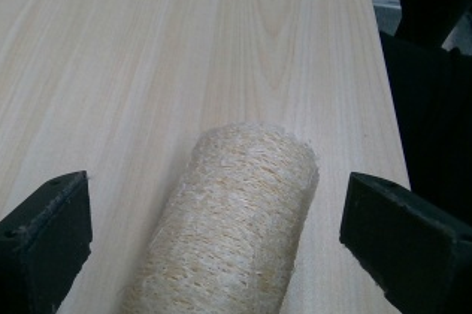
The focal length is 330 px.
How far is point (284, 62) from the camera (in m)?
0.193
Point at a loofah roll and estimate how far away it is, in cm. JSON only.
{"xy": [205, 295], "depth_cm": 8.7}
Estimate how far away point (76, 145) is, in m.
0.161
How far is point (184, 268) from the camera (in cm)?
9.2
